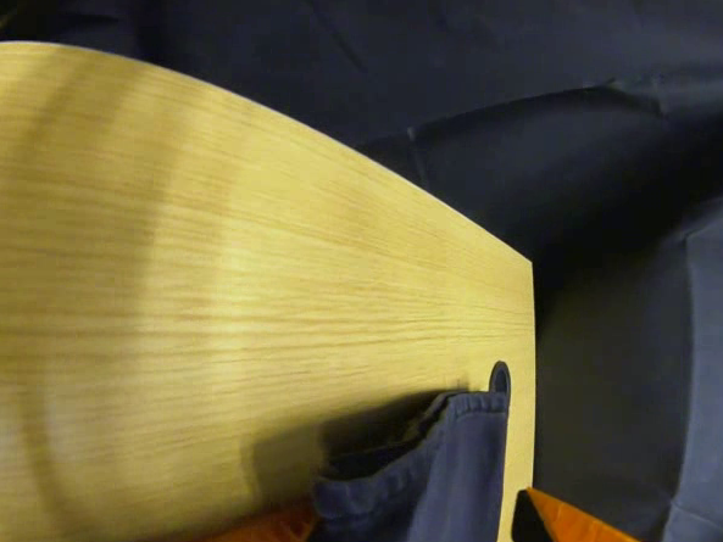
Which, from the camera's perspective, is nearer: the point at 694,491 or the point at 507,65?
the point at 694,491

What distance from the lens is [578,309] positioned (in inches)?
13.69

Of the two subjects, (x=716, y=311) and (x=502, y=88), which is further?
(x=502, y=88)

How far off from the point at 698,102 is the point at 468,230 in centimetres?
36.7

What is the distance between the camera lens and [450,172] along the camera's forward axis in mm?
472

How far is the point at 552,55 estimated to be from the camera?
0.336 m

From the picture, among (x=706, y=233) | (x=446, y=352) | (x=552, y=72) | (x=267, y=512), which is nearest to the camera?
(x=267, y=512)

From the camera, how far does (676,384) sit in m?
0.267

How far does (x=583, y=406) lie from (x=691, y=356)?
129 mm

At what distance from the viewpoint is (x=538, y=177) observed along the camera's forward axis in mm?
407

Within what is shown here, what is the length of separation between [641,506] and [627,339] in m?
0.211

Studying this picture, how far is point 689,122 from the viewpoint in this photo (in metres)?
0.298

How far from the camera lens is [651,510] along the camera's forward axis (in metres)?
0.244

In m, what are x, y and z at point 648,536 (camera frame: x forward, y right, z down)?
(0.234, 0.295, 0.312)

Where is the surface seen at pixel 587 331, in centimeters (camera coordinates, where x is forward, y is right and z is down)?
(33.8, 22.4, 6.3)

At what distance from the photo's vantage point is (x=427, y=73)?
15.47 inches

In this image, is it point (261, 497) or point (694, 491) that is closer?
point (261, 497)

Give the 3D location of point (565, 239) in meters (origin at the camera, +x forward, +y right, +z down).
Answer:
(0.376, 0.213, -0.046)

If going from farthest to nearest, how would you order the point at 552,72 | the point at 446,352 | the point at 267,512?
1. the point at 552,72
2. the point at 446,352
3. the point at 267,512

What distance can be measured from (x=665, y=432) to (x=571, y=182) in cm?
32.4

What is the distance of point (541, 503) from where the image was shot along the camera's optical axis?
9.3cm

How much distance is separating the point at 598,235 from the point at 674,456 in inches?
10.86

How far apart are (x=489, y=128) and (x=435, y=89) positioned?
0.087 m
